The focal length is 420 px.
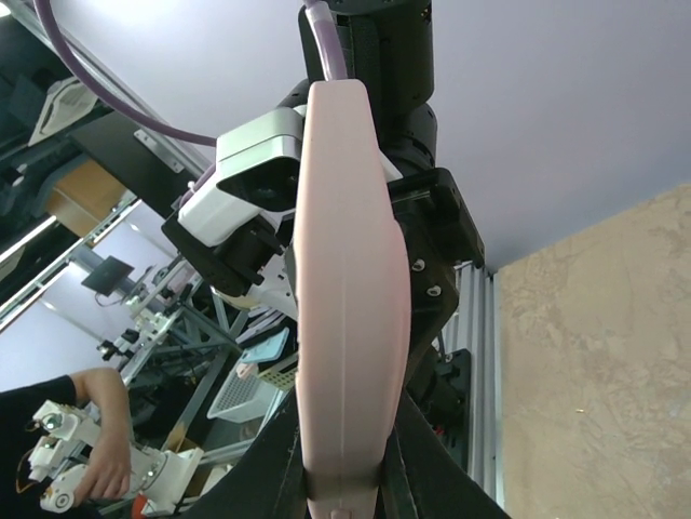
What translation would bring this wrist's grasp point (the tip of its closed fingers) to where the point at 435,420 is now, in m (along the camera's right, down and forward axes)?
(0.124, 0.192, 0.487)

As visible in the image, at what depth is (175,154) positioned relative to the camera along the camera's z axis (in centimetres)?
83.6

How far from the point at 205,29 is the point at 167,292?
3.353 metres

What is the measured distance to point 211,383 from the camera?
337.4 centimetres

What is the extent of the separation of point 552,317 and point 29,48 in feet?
15.363

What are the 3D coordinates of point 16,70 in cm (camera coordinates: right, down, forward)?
(-284.3, -160.8, 361.5)

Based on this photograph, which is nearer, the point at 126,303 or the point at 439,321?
the point at 439,321

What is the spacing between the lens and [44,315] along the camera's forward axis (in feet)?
11.671

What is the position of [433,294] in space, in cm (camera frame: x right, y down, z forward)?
(4.4, 1.9, 21.1)

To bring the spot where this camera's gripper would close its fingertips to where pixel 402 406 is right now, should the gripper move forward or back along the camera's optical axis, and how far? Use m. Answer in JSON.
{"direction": "back", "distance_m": 0.019}

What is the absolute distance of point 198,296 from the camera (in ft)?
12.152

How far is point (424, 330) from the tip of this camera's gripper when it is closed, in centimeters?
11.5

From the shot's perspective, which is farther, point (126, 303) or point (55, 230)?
point (55, 230)

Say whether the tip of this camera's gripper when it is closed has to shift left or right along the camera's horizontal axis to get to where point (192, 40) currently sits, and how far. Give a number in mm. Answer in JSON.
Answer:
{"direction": "left", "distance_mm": 249}

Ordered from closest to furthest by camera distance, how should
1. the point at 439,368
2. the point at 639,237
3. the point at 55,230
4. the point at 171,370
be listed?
the point at 639,237 < the point at 439,368 < the point at 171,370 < the point at 55,230

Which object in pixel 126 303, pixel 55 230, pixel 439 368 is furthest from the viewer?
pixel 55 230

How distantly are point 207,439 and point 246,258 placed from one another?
2745 millimetres

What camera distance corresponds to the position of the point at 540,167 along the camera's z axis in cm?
67.3

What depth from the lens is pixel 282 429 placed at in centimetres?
6.9

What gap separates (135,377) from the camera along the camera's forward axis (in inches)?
133.78

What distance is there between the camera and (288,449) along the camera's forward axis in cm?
6.8

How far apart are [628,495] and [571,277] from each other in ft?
0.997

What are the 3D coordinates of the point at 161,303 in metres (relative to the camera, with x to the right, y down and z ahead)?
(-1.506, 0.376, 3.441)

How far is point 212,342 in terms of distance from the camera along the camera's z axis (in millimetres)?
3652

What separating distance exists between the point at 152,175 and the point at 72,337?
11.426 feet

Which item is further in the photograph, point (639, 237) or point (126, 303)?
point (126, 303)

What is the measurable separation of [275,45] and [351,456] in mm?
694
